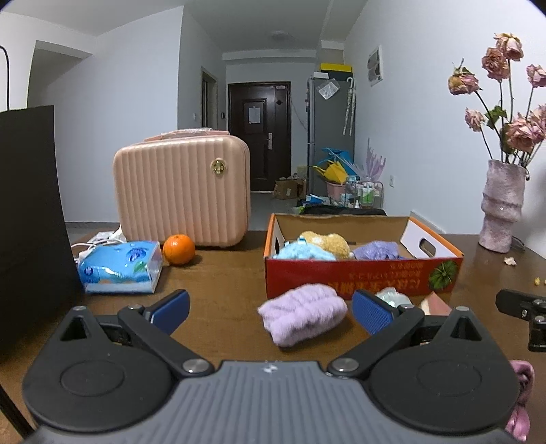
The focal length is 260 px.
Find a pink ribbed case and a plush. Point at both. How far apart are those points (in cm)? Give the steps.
Pink ribbed case: at (169, 190), depth ≈ 49.4 cm
Plush: at (332, 242), depth ≈ 45.1 cm
Offset across the image ≈ 33.6 cm
Depth offset = 49.4 - 45.1 = 4.3 cm
Straight-line distance = √(offset across the image² + depth offset²) = √(33.6² + 4.3²) = 33.9 cm
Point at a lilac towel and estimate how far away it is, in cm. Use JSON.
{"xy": [307, 310], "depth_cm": 26.9}
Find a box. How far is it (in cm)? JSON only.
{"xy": [433, 262], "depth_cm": 33.3}
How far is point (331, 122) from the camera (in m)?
2.793
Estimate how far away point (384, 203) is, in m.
1.954
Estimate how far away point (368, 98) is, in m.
2.219
